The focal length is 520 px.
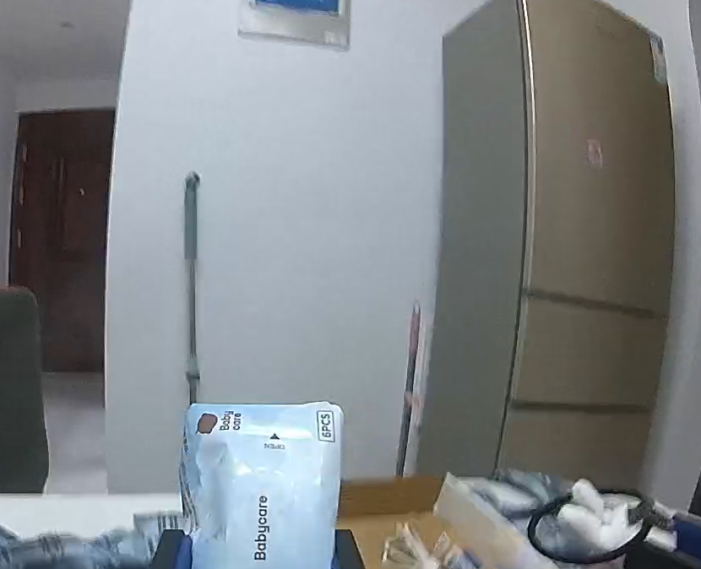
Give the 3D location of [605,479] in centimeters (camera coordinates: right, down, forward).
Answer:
(72.0, 47.8, 122.7)

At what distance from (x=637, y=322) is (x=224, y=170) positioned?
1.169 meters

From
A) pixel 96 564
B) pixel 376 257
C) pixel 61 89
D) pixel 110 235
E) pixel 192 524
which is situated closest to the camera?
pixel 192 524

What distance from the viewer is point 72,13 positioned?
251.0 centimetres

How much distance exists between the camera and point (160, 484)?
1.361 m

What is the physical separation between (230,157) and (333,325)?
22.08 inches

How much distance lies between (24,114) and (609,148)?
4072 mm

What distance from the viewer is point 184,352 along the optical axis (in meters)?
1.377

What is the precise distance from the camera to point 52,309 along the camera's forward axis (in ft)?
11.737

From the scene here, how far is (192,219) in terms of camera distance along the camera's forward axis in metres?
1.361

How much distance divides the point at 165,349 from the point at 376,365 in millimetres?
617

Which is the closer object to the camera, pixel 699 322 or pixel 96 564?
pixel 96 564

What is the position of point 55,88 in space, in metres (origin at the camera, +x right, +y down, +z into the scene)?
(-2.233, -1.738, 3.518)

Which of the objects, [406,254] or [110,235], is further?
[406,254]

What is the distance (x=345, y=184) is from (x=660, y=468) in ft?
4.353

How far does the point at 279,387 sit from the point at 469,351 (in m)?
0.544

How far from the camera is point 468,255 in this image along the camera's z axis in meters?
1.399

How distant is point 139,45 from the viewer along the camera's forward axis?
131.4 centimetres

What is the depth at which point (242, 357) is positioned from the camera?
56.15 inches

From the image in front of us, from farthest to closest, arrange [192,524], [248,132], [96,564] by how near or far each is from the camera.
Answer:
[248,132]
[96,564]
[192,524]

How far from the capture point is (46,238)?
3547 mm

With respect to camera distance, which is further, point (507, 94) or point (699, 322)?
point (699, 322)

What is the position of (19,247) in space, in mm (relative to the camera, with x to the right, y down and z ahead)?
(-2540, -419, 3498)
